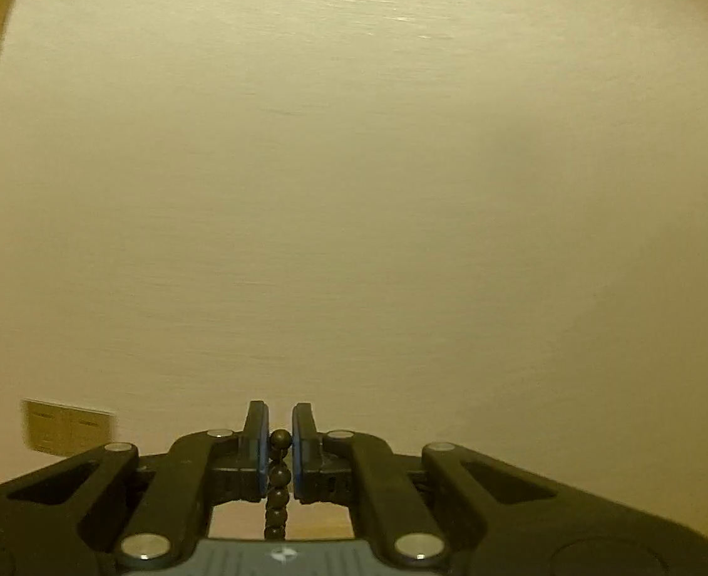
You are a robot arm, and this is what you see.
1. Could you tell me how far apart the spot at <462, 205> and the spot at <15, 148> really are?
28.5 inches
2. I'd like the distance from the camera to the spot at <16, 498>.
2.3 inches
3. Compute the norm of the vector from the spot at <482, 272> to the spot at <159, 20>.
25.2 inches
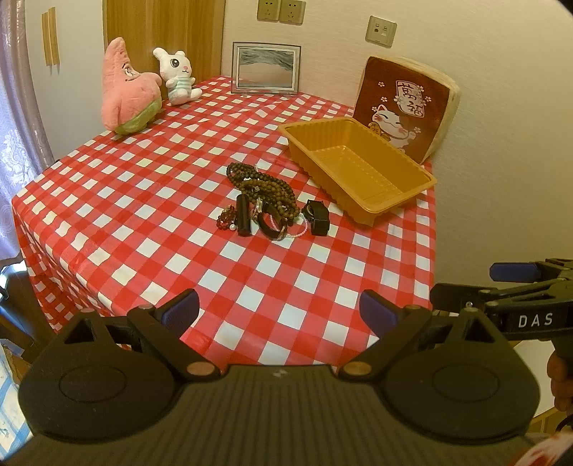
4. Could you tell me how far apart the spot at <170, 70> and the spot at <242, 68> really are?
9.2 inches
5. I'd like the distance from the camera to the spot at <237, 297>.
12.3 inches
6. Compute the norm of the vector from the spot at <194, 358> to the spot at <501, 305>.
5.8 inches
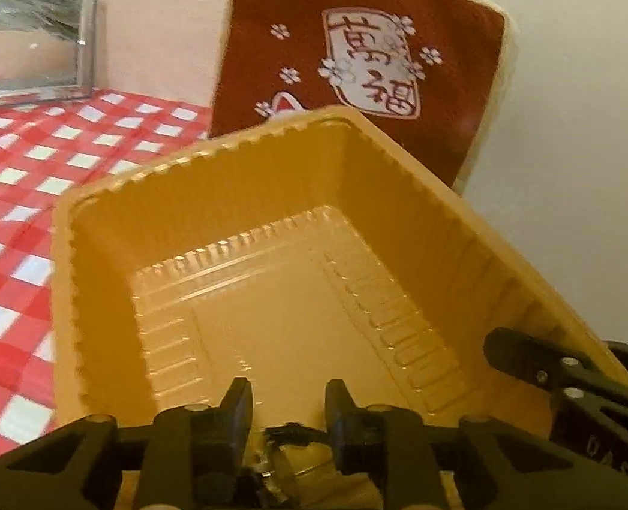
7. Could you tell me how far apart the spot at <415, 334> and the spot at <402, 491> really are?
7.3 inches
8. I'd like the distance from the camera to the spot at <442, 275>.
9.1 inches
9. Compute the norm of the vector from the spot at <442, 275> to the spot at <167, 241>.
7.0 inches
